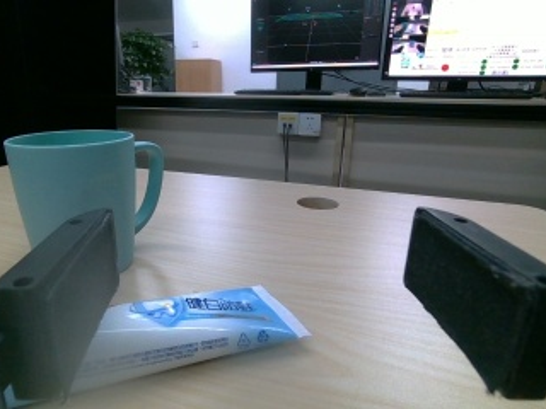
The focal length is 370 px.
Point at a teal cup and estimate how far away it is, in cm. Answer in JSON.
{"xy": [72, 166], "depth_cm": 23.1}
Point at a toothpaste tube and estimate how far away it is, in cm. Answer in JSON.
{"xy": [162, 334], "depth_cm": 17.8}
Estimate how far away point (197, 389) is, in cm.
17.5
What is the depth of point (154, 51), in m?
2.327
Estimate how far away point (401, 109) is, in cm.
108.1
